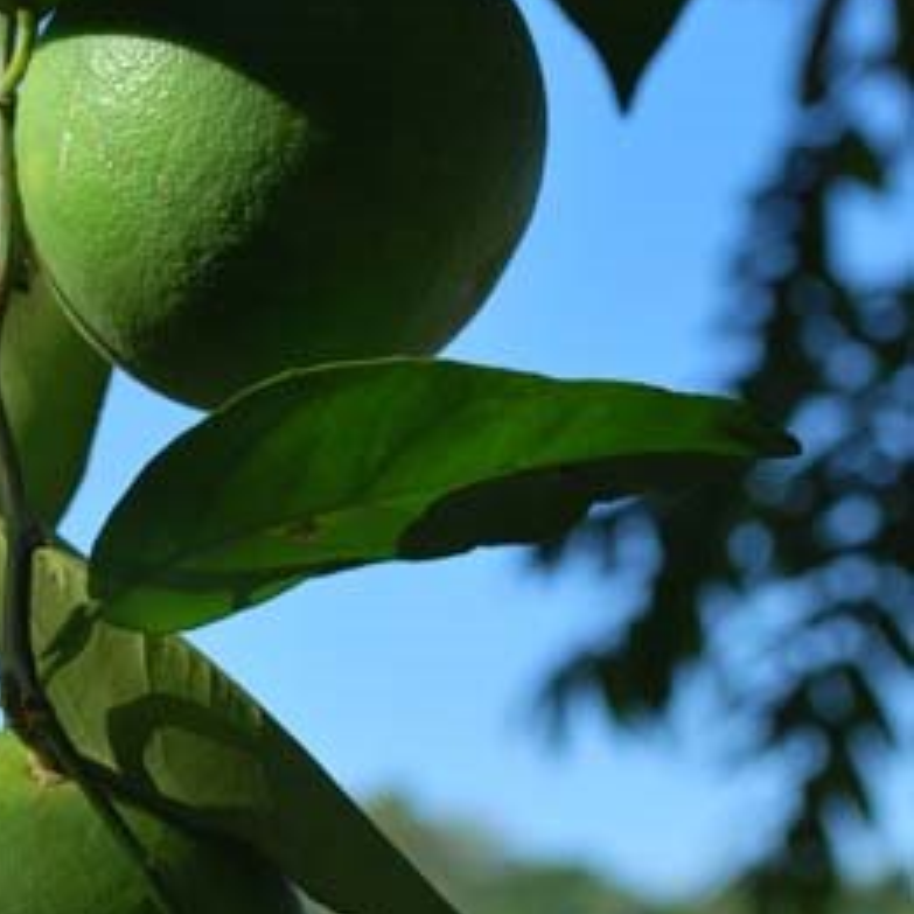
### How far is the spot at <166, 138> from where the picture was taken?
57.0 cm

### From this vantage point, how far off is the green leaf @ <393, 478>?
51.3 cm

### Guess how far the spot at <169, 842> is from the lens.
55.2 cm

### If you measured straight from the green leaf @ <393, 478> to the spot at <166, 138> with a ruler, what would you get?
8.1 cm

